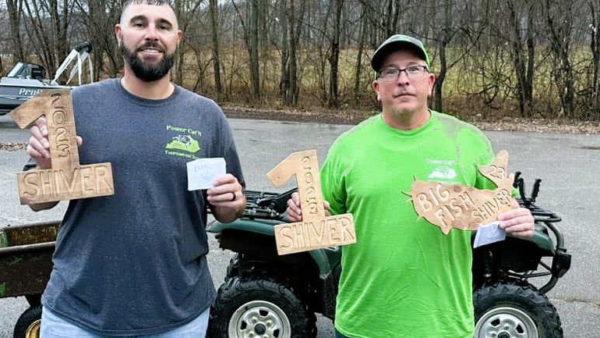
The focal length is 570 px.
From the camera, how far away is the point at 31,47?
89.0 ft

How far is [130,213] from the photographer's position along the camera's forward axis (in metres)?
1.98

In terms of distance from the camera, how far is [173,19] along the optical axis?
2.10 m

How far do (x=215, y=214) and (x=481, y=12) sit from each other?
61.8 feet

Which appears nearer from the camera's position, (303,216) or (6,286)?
(303,216)

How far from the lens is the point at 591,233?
660cm

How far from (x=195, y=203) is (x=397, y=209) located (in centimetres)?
76

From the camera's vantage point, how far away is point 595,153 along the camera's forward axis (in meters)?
12.2

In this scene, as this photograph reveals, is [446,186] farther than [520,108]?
No

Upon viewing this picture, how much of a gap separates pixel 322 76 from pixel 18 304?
60.9 ft

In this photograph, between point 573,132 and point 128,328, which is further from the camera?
point 573,132

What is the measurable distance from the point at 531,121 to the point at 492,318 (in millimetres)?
16265

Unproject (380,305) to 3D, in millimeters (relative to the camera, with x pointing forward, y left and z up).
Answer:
(2235, -312, -530)

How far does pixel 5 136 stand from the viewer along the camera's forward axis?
13890 millimetres

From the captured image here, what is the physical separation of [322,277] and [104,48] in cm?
2251

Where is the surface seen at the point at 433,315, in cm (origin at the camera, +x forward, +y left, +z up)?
(222, -51, -56)

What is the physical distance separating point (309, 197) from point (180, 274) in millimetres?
580

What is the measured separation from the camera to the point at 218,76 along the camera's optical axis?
2369 centimetres

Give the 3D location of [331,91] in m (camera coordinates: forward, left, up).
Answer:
(21.66, -1.19, 2.93)

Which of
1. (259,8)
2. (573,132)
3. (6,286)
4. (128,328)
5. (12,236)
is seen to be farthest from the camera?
(259,8)

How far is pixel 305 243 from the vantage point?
2.24 metres

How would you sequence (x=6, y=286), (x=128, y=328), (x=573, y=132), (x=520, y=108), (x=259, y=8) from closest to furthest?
(x=128, y=328)
(x=6, y=286)
(x=573, y=132)
(x=520, y=108)
(x=259, y=8)

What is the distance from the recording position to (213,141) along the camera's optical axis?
2.15 metres
